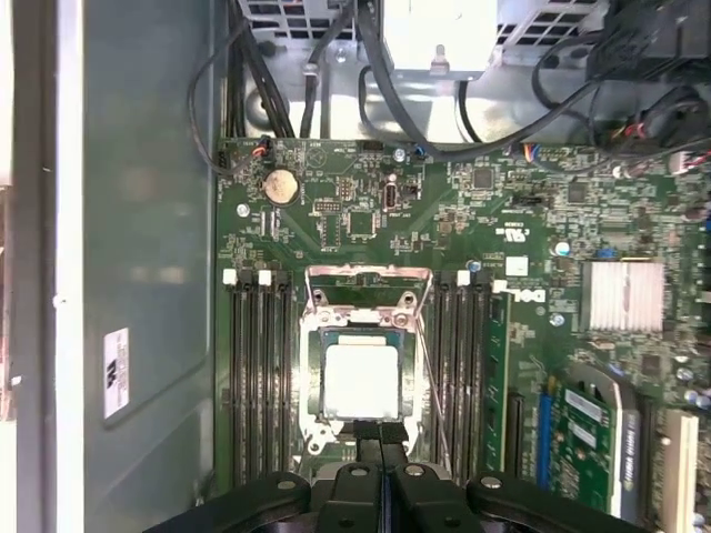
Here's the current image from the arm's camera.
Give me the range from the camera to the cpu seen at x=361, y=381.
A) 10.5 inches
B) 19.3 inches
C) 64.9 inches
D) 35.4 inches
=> A
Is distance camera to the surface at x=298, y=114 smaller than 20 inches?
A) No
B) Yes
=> B
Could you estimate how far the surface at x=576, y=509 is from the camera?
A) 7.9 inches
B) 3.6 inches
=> B
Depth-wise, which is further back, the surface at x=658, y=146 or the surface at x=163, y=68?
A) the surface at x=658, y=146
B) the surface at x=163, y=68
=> A
